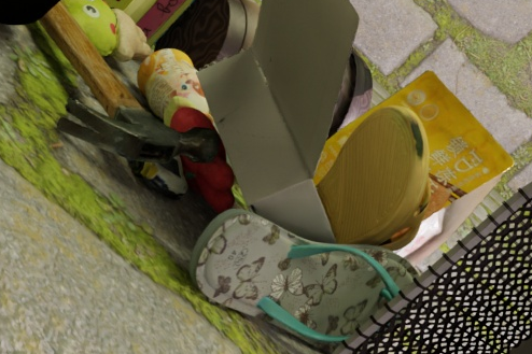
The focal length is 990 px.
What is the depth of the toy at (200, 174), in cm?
90.2
